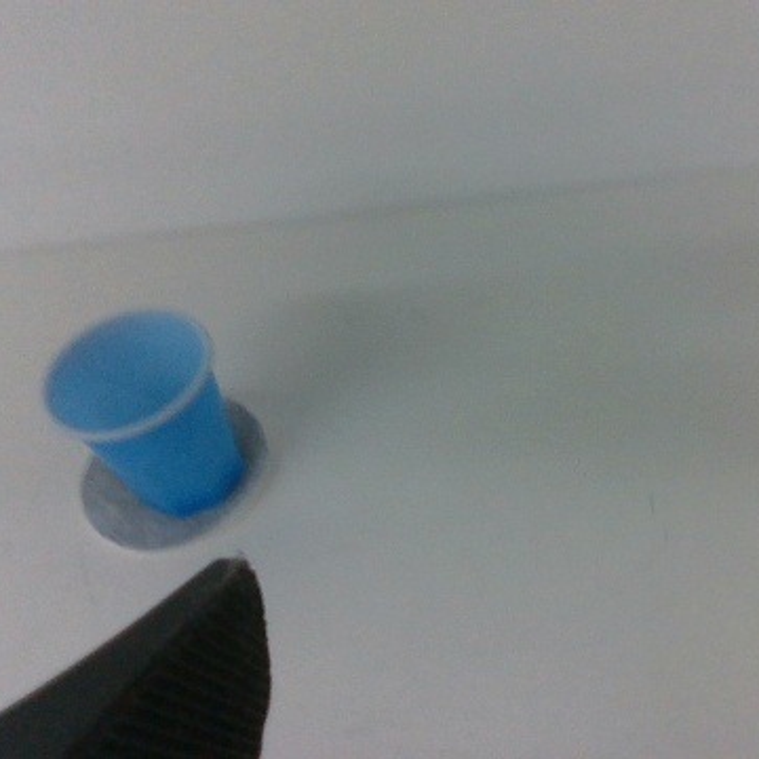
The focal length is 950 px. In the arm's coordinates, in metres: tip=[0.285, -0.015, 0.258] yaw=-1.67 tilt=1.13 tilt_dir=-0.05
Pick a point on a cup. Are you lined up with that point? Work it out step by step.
Cup: at (131, 386)
Spot straight below the gripper: below the image
Offset right in the image ≈ -0.185 m
Offset up in the image ≈ 0.228 m
Image right, in the arm's axes = (cos(yaw), sin(yaw)) = (cos(-1.67), sin(-1.67)) = (-0.099, -0.995)
Image up, in the arm's axes = (-sin(yaw), cos(yaw)) = (0.995, -0.099)
Move = offset right · image right + offset up · image up = -0.185 · (-0.099, -0.995) + 0.228 · (0.995, -0.099) = (0.245, 0.162) m
New position = tip + move = (0.285, -0.015) + (0.245, 0.162) = (0.530, 0.147) m
Length of the move = √(0.245² + 0.162²) = 0.294 m
Lined up (within 0.02 m)? 0.294 ≥ 0.02, so no
